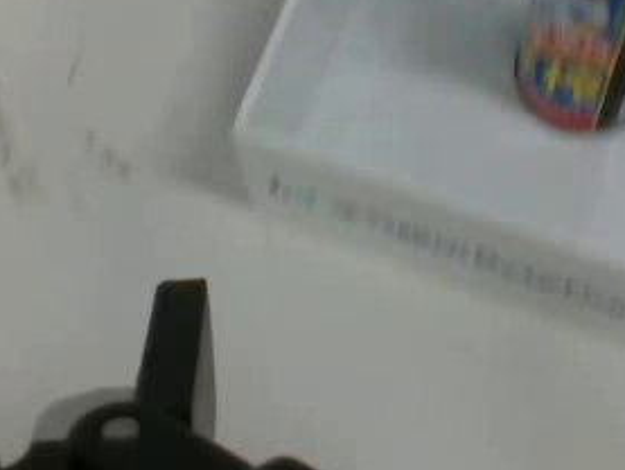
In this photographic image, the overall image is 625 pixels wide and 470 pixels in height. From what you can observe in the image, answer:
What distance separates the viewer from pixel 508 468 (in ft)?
1.52

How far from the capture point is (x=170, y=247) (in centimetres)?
49.5

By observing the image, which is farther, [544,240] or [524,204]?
[524,204]

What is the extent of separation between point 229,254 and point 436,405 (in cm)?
9.1

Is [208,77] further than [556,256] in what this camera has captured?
Yes

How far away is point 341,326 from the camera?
483 mm

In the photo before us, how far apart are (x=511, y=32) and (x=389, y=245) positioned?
0.10 meters

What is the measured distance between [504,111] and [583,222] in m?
0.05

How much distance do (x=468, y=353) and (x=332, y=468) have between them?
6.2 cm

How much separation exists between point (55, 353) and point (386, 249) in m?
0.12

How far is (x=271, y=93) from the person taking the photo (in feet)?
1.50

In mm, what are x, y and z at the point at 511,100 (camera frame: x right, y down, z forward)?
(74, -50, 505)

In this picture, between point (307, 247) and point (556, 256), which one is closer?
point (556, 256)

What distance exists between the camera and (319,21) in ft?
1.59

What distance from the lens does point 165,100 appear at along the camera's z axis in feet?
1.69

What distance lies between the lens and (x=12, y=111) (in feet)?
1.69

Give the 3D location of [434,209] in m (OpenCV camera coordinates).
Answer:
(0.039, -0.008, 0.434)

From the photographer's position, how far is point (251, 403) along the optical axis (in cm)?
47.6

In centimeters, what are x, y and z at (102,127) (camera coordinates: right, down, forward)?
(-7.9, -4.1, 51.2)

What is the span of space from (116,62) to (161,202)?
2.42 inches

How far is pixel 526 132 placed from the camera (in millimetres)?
500
